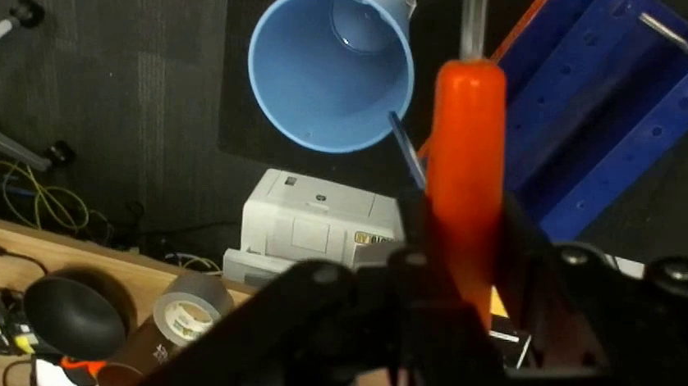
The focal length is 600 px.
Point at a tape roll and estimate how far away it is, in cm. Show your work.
Location: (193, 305)
Endpoints: (160, 331), (220, 280)
Size in the image = sqrt((220 - 160)^2 + (331 - 280)^2) = 79 px
Real size ≈ 12.5 cm
Depth = focal length * real size / size in the image = 600 * 12.5 / 79 = 94.9 cm
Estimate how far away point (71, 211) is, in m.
1.86
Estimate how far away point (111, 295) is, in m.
0.98
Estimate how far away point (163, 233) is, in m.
1.84
